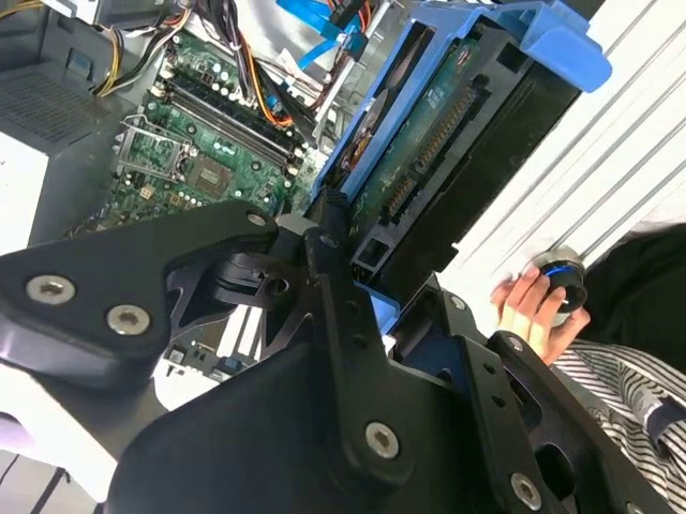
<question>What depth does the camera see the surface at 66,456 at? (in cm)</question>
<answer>about 6.6 centimetres</answer>
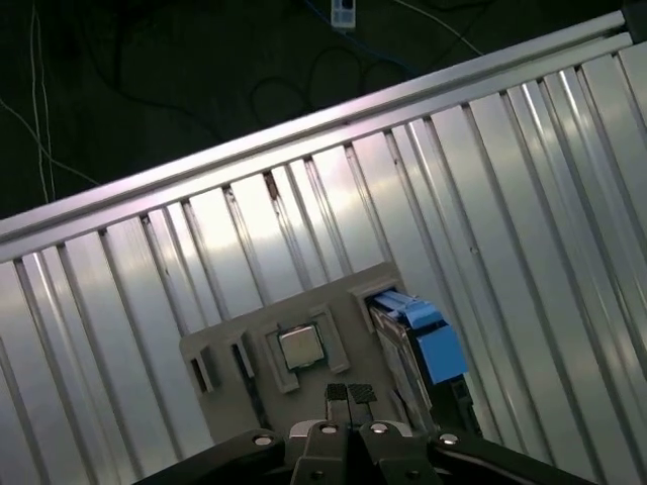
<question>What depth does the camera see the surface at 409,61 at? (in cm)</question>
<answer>about 122.8 centimetres</answer>
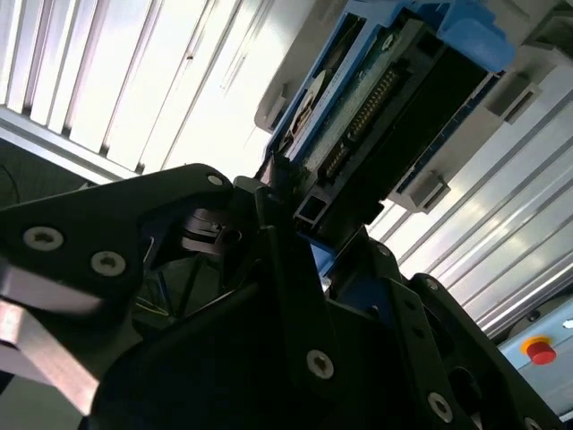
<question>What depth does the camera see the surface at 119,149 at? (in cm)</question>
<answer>about 37.0 centimetres</answer>
